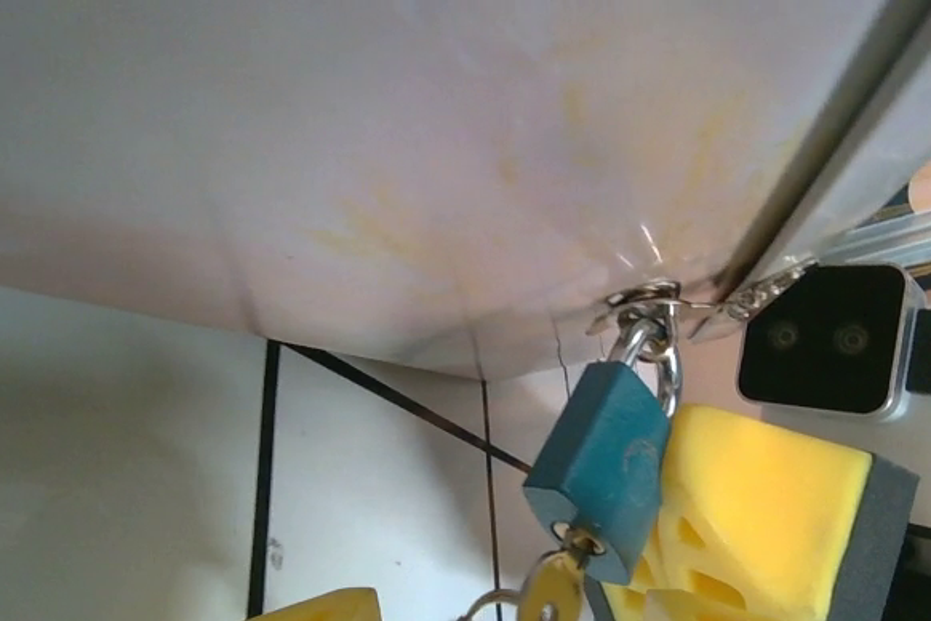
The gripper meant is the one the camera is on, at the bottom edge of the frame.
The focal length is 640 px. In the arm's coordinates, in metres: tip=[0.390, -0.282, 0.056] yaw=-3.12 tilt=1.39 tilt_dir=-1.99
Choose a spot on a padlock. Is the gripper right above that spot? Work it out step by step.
Padlock: pixel (592, 480)
Where the gripper would land: (511, 618)
Gap right in the image ≈ -0.011 m (measured parallel to the ground, though from here the point appears right of the landing spot)
Gap up in the image ≈ 0.014 m
Image right, in the arm's axes = (cos(yaw), sin(yaw)) = (cos(-3.12), sin(-3.12)) = (-1.000, -0.022)
Image up, in the arm's axes = (-sin(yaw), cos(yaw)) = (0.022, -1.000)
Move = gap right × image right + gap up × image up = -0.011 × (-1.000, -0.022) + 0.014 × (0.022, -1.000) = (0.011, -0.014) m
Goal = tip + move = (0.390, -0.282) + (0.011, -0.014) = (0.401, -0.296) m
Distance to move = √(0.011² + (-0.014)²) = 0.018 m
Lined up (within 0.02 m)? 0.018 < 0.02, so yes
